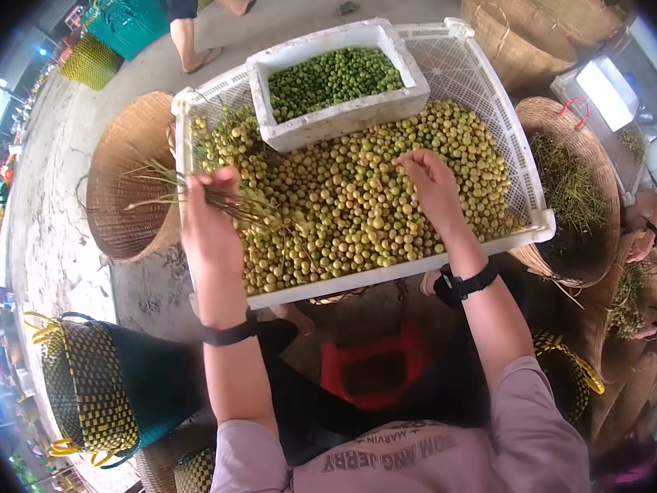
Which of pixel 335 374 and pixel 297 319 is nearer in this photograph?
pixel 335 374

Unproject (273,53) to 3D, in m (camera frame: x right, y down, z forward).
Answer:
(-0.118, -0.407, 0.408)

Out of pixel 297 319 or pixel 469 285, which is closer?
pixel 469 285

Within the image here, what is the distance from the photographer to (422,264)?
435 mm

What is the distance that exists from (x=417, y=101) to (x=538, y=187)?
32.1cm

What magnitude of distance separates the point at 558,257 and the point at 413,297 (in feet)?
1.836

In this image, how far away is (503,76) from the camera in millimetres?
747

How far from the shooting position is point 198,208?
0.784 feet

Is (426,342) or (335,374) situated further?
(426,342)

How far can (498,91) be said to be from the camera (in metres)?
0.405

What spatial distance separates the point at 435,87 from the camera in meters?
0.469

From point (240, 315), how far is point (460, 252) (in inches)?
11.34

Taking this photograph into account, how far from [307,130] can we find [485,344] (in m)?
0.459

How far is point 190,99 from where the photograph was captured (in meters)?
0.533

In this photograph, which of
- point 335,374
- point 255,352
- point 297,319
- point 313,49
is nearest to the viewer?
point 255,352

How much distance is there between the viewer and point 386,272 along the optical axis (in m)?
0.448

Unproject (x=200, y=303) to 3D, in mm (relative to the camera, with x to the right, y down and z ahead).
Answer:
(-144, 63, 253)

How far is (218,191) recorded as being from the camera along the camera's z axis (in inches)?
11.20

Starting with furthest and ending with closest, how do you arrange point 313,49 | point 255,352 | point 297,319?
1. point 297,319
2. point 313,49
3. point 255,352

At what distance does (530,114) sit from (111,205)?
1.686 metres

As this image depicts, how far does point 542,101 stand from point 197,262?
996 millimetres

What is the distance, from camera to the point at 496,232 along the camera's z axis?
444 mm

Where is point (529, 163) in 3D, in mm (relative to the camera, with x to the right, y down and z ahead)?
(434, -188, 398)
